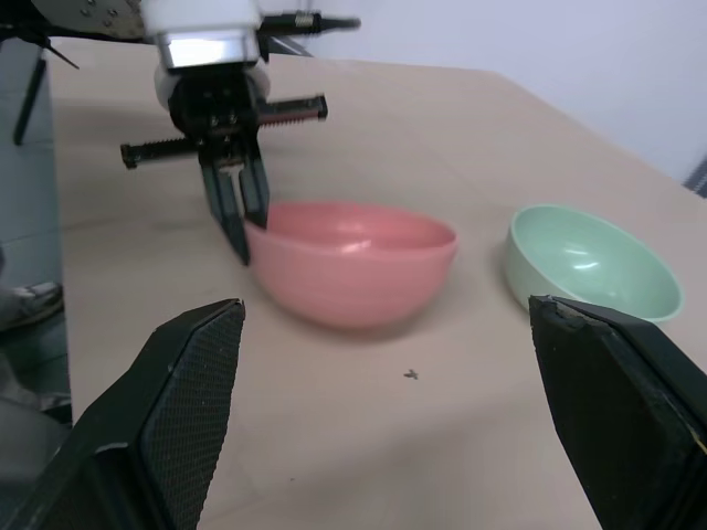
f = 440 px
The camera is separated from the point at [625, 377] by 0.066 m.
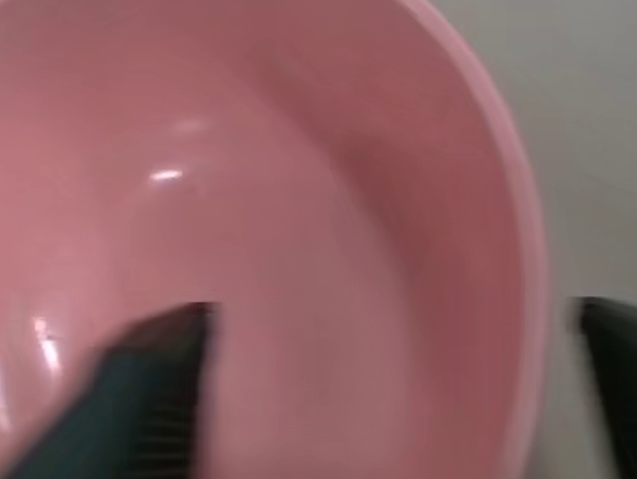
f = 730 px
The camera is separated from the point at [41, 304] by 0.169 m.
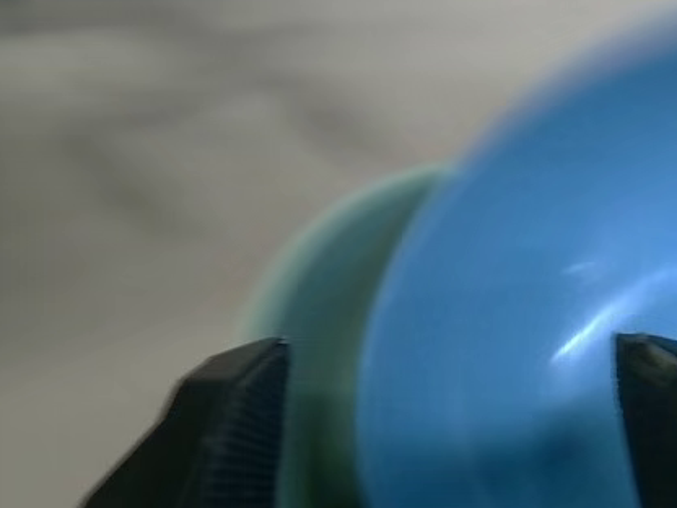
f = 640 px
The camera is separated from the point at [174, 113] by 0.275 m.
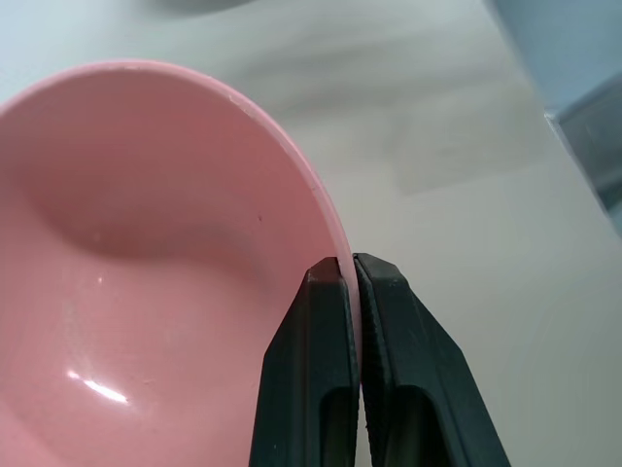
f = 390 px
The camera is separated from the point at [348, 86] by 0.207 m.
